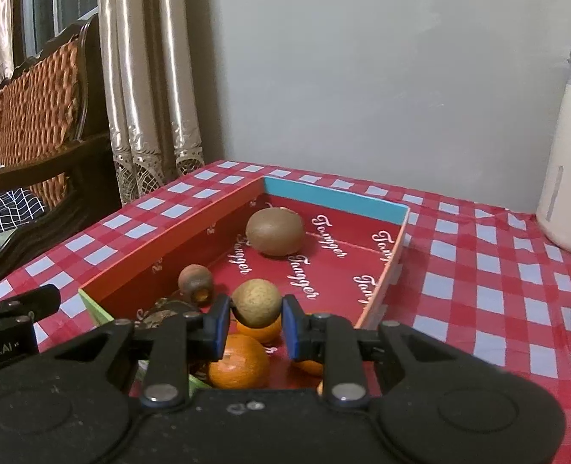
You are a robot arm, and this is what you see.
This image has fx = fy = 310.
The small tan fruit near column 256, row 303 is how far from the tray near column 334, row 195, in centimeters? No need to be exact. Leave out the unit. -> 22
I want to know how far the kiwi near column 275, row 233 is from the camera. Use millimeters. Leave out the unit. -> 296
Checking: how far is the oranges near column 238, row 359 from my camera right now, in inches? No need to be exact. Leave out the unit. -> 7
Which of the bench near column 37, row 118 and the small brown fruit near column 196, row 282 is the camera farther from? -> bench
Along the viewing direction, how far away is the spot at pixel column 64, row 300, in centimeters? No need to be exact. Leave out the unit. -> 25
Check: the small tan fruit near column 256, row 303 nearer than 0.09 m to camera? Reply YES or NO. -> NO
